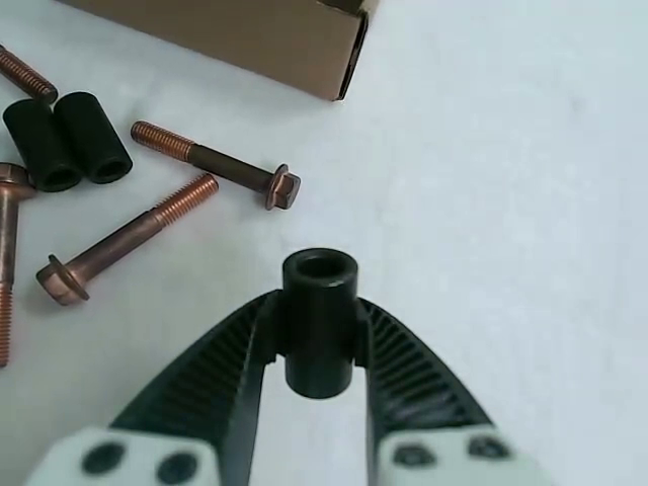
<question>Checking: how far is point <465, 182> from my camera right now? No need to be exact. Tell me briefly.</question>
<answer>Close to 9 inches.</answer>
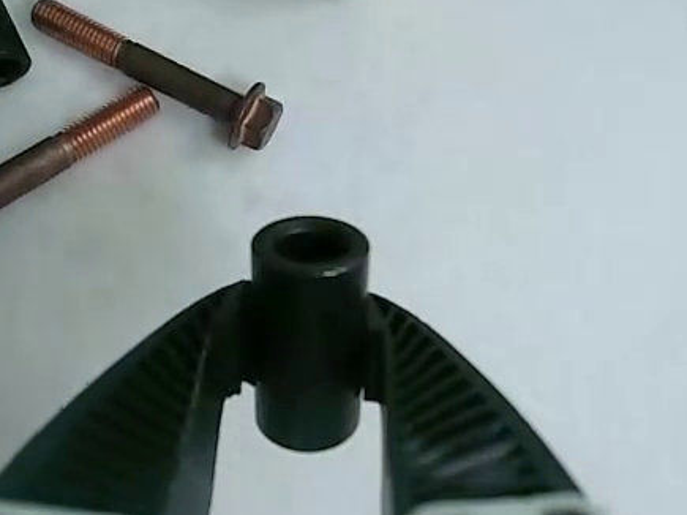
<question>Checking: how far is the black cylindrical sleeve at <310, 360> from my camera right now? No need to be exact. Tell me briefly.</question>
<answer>Close to 5 inches.</answer>
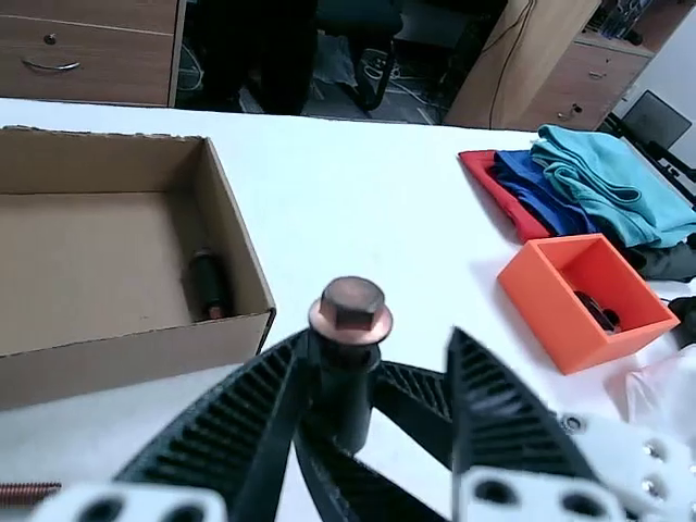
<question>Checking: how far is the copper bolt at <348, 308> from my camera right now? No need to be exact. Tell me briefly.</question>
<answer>Close to 4 inches.</answer>
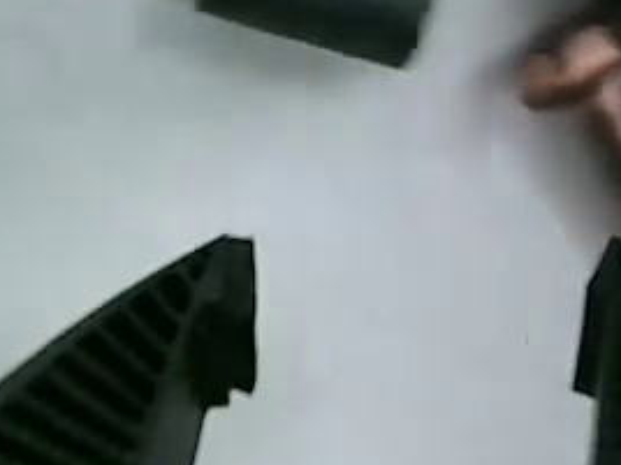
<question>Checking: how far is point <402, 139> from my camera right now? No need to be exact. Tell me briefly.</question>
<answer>Close to 7 inches.</answer>
